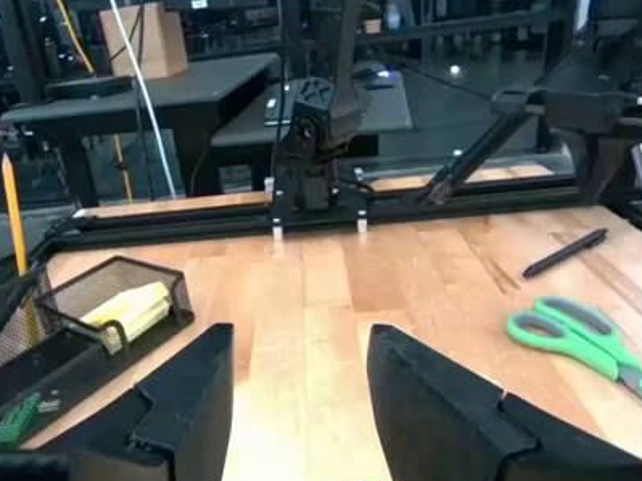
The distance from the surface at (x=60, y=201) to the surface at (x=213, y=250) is 121 inches.
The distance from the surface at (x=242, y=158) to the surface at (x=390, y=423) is 35 inches.
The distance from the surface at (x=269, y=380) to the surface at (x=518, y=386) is 7 inches.
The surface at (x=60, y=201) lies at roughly 128 inches from the camera.
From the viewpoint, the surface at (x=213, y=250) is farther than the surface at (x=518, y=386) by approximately 10 inches.
